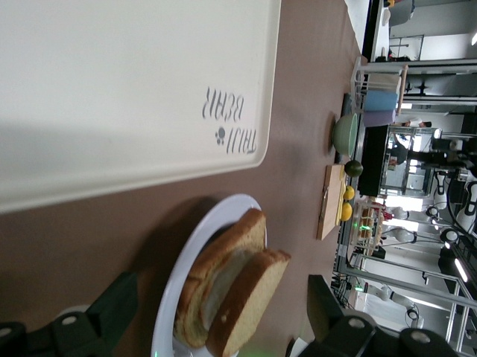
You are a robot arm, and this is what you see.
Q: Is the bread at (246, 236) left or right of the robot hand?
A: right
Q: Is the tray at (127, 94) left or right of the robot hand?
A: left
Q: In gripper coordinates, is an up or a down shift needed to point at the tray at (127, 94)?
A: up
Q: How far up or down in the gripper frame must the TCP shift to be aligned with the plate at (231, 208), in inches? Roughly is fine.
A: 1 in up
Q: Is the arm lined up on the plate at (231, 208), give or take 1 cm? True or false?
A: false
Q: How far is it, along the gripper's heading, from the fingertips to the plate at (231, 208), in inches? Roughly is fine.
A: 5 in
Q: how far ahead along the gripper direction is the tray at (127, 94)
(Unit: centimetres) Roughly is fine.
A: 4 cm
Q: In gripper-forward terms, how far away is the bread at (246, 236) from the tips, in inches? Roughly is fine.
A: 6 in
